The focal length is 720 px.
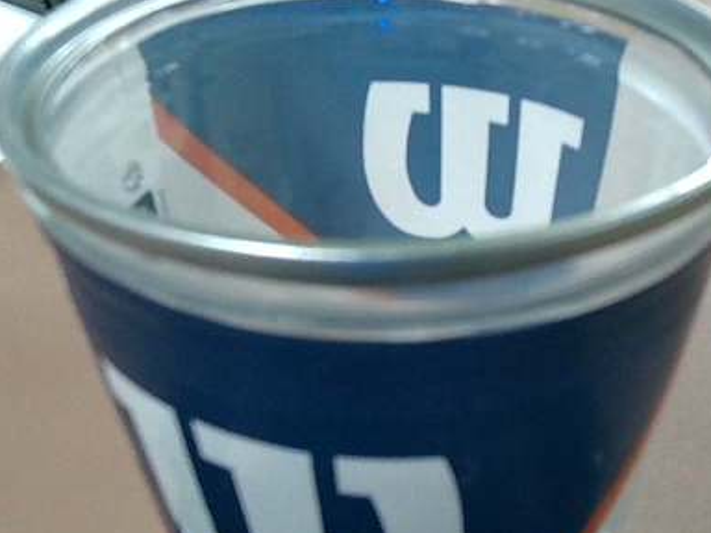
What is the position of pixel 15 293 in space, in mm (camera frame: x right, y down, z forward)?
(-171, 14, 388)

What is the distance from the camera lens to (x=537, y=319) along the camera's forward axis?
6.6 cm

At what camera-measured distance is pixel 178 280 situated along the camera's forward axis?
0.068 metres

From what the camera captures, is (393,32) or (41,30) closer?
(41,30)

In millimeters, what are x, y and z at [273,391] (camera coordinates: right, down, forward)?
(-8, 12, 71)

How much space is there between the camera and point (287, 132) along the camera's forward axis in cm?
13.5

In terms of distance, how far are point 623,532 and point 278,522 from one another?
212 millimetres

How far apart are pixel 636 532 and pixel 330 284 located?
0.235 metres

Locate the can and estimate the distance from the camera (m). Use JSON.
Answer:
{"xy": [386, 385], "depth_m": 0.068}

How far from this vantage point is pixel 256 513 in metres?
0.081

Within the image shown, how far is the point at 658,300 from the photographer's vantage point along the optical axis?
71 millimetres

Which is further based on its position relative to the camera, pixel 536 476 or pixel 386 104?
pixel 386 104

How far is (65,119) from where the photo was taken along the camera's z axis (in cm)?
9.7

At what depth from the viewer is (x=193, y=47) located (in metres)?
0.120

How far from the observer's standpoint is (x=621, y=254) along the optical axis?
66 mm

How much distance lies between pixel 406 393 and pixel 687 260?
3.3 cm

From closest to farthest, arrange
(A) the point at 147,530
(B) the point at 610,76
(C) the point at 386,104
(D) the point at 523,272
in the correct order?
(D) the point at 523,272
(B) the point at 610,76
(C) the point at 386,104
(A) the point at 147,530

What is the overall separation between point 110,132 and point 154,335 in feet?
0.148
